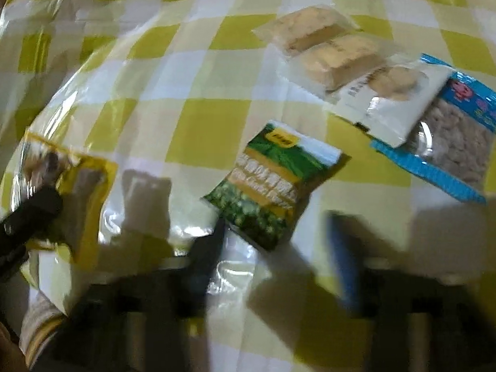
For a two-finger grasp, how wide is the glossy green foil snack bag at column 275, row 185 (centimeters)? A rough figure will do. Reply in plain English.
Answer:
A gripper closing on the glossy green foil snack bag at column 275, row 185 needs an opening of about 7 cm.
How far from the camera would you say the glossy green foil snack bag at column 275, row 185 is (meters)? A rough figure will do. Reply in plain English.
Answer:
The glossy green foil snack bag at column 275, row 185 lies at roughly 0.13 m from the camera.
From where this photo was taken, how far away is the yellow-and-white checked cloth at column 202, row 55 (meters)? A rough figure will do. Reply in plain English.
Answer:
From the viewpoint of this photo, the yellow-and-white checked cloth at column 202, row 55 is 0.21 m away.
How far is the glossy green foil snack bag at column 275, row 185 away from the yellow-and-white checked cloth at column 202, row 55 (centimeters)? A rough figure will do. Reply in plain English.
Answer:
The glossy green foil snack bag at column 275, row 185 and the yellow-and-white checked cloth at column 202, row 55 are 15 cm apart.
